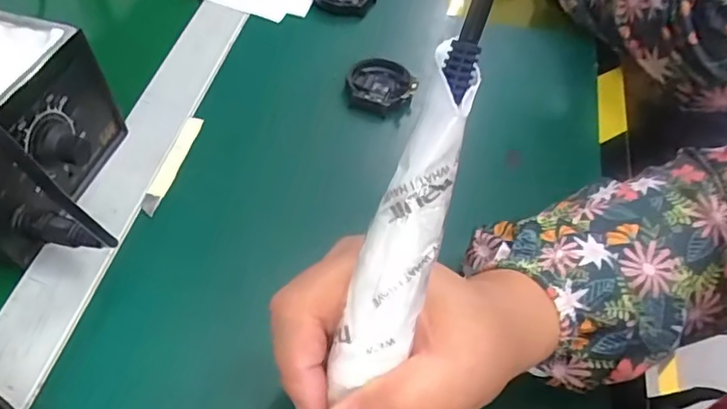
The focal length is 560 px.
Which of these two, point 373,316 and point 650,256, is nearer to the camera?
point 373,316

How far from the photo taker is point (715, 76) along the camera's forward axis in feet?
1.365

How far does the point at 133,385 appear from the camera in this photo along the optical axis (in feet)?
0.914

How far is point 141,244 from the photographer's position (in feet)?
1.065

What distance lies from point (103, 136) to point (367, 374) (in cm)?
26.6

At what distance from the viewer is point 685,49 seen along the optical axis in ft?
1.377

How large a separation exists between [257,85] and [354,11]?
0.104m

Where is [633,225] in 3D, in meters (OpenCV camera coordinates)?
(0.130, 0.011, 0.280)

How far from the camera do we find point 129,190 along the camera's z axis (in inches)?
13.56

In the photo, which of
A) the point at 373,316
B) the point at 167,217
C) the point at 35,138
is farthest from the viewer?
the point at 167,217

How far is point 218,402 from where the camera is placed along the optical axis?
289 mm

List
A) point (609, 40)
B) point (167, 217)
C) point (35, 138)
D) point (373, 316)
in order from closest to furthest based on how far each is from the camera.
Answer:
1. point (373, 316)
2. point (35, 138)
3. point (167, 217)
4. point (609, 40)

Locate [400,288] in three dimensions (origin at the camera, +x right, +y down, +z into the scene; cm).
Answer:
(1.0, 2.5, 16.7)

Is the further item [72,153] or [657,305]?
[72,153]

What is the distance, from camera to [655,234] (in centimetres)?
27.6

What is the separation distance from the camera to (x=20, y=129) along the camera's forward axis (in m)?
0.286

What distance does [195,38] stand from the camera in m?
0.456

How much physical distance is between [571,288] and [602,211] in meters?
0.063

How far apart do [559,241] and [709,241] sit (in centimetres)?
7.9

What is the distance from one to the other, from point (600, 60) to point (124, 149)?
0.386m

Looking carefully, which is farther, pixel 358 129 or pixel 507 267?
pixel 358 129

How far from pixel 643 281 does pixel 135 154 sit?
0.304 m

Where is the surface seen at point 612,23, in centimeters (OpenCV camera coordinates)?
(20.1, -14.6, 47.8)
